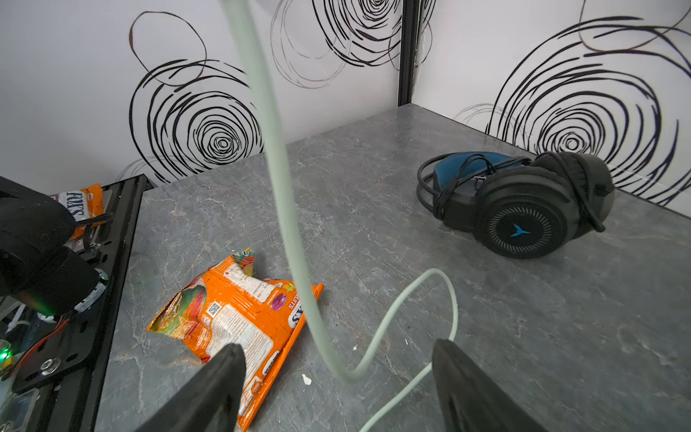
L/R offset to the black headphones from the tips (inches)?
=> 8.0 inches right
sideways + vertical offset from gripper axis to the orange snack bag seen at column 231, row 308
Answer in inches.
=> 4.1 inches left, 3.9 inches down
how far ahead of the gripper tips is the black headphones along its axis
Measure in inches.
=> approx. 6.5 inches
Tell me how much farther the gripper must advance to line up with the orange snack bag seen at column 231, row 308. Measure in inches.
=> approx. 4.5 inches
